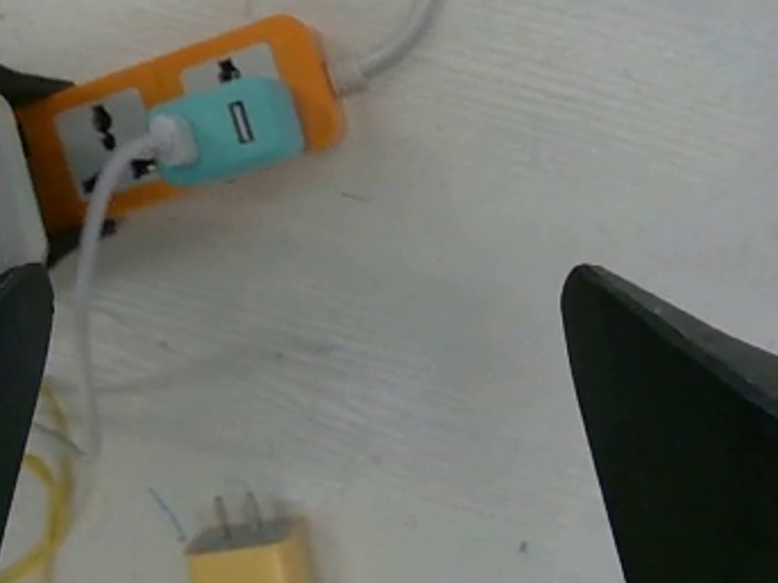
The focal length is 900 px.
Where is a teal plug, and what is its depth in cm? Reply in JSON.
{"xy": [237, 125], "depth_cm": 28.9}
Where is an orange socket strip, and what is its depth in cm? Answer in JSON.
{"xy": [75, 125], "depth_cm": 31.5}
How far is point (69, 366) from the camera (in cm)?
35.3
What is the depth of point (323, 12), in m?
0.334
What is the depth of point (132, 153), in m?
0.301
